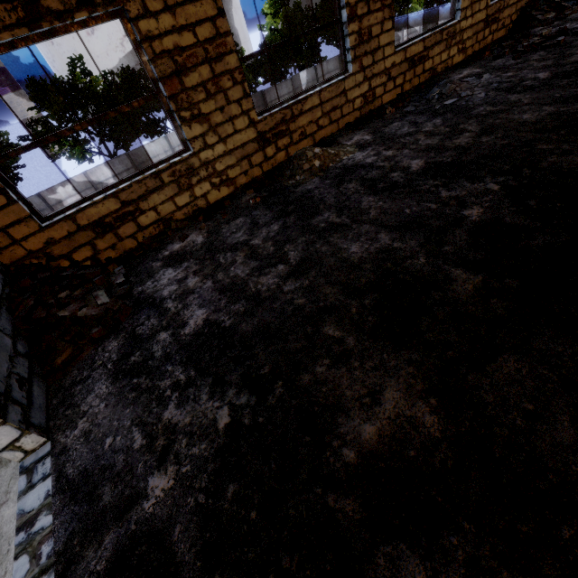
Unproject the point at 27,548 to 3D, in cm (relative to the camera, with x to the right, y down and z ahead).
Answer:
(-206, 205, 228)

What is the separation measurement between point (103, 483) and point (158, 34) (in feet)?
20.3

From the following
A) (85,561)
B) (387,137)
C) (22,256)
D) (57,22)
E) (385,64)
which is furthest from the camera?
(385,64)

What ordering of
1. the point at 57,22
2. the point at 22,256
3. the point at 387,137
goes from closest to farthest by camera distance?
the point at 57,22 → the point at 22,256 → the point at 387,137

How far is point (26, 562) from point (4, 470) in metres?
1.10

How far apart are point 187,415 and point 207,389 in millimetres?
287

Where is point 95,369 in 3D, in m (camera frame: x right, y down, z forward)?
(-2.38, 0.99, 3.54)

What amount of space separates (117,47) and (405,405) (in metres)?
92.0

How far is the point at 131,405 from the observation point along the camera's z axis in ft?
9.85

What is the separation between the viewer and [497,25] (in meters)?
9.55

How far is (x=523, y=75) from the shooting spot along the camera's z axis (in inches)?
267

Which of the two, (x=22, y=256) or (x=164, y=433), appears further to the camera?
(x=22, y=256)

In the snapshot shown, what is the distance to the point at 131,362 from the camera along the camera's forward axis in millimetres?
3463

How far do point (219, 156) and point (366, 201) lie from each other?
10.8 ft

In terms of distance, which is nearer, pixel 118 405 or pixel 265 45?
pixel 118 405

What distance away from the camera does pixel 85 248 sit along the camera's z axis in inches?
208

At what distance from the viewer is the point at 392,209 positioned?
429 centimetres

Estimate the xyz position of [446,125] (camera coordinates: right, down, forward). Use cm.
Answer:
(322, -333, 590)

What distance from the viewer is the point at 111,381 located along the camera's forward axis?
3.33m

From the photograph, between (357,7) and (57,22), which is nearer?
(57,22)

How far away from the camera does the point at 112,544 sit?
2.14 m

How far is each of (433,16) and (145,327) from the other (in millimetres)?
21754

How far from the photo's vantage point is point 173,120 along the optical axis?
17.6 feet
